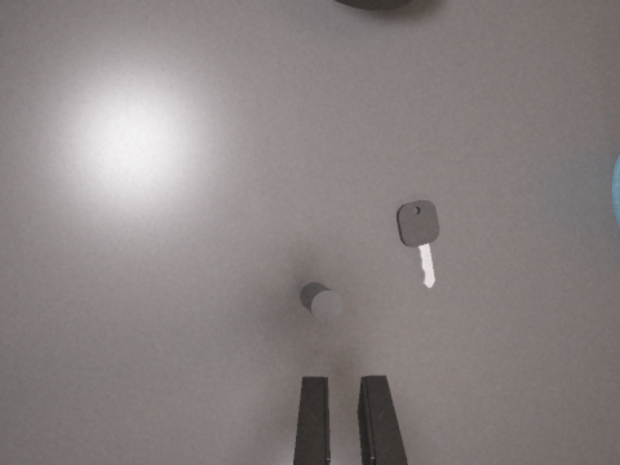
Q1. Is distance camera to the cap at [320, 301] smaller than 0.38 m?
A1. yes

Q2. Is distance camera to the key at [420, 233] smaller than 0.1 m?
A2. no

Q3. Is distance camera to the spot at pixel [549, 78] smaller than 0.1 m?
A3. no

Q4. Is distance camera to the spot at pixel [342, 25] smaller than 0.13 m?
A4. no

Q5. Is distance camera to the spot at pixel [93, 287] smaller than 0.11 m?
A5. no

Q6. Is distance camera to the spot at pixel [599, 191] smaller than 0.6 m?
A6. yes

